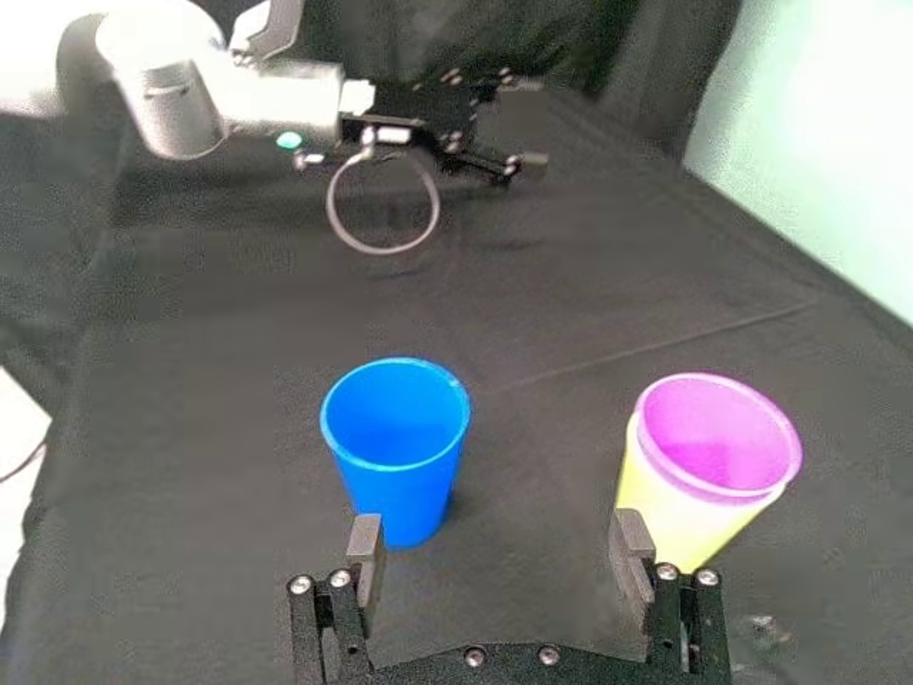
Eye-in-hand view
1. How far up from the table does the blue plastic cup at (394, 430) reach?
It's 3 in tall.
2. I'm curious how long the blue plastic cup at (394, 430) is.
Approximately 3 in.
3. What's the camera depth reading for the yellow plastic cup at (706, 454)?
The depth is 11 in.
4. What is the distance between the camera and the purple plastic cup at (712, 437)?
Around 10 in.
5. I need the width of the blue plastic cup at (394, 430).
Looks like 2 in.
